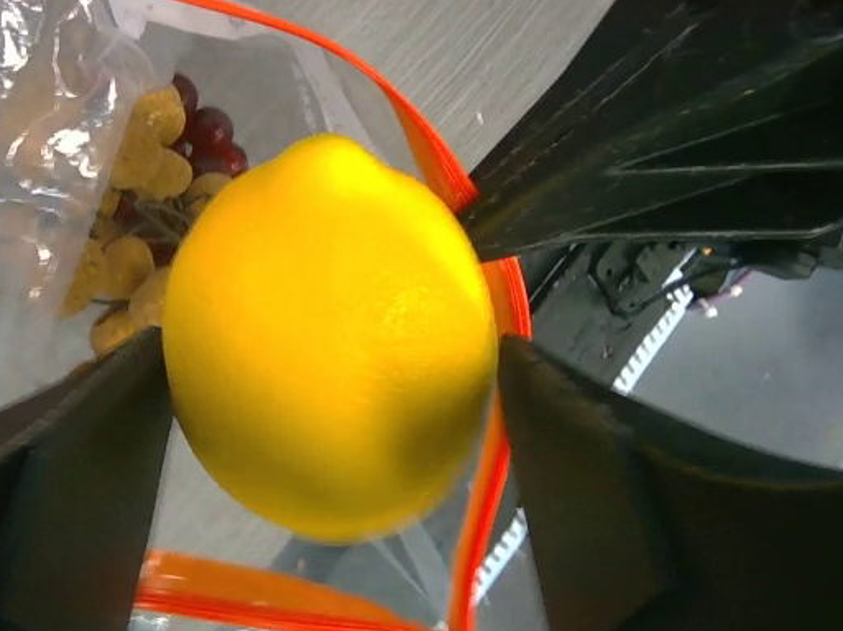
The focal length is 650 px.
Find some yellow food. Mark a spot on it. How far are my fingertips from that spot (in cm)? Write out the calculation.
Where the fingertips would meet: at (337, 340), depth ≈ 14.9 cm
Yellow food: at (329, 327), depth ≈ 12.0 cm
Forward = object depth − fingertip depth = 12.0 − 14.9 = -2.9 cm
Right of the fingertips ≈ -0.1 cm
Down from the fingertips ≈ -0.6 cm
Distance = √(forward² + right² + down²) = √((-2.9)² + (-0.1)² + (-0.6)²) = 3.0 cm
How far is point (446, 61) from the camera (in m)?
0.415
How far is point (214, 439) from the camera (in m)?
0.126
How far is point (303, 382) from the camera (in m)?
0.119
